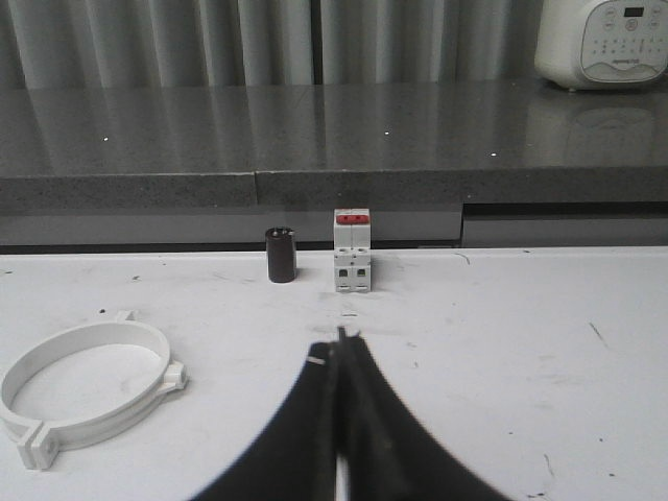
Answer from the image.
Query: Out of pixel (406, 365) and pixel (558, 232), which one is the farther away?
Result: Pixel (558, 232) is the farther one.
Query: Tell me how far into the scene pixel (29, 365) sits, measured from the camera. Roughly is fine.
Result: Approximately 407 mm.
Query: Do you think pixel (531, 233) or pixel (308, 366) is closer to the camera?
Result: Pixel (308, 366) is closest.
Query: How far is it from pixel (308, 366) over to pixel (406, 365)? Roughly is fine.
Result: About 322 mm apart.
